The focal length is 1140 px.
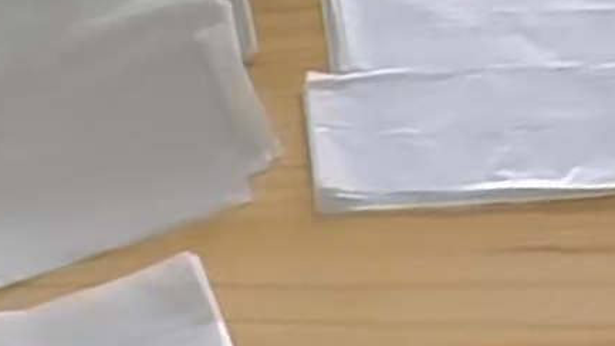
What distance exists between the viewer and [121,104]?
0.598 meters

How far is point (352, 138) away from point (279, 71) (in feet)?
0.227

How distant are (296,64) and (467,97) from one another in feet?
0.327

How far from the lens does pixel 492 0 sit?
67.4 centimetres

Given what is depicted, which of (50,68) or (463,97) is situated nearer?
(50,68)

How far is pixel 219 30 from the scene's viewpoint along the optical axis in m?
0.599

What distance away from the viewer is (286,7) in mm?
678

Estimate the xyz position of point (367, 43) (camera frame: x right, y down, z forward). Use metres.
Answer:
(0.034, -0.075, 0.663)

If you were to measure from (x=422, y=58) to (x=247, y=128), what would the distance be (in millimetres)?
122

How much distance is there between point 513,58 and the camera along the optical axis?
669 millimetres

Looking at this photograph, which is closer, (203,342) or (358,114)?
(203,342)

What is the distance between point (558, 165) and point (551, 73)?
0.056 m

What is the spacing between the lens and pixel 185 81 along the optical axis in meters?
0.601

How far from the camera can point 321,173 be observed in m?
0.607

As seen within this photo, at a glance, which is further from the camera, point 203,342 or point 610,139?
point 610,139

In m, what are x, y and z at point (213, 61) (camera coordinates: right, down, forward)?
(-0.049, -0.059, 0.600)

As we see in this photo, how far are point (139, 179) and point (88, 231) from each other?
0.038 meters

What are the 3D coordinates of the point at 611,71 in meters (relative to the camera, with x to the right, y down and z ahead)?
(0.171, -0.057, 0.653)

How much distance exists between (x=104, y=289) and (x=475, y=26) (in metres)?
0.266

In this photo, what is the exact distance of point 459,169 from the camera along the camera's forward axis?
0.620 m

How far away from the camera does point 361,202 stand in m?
0.605
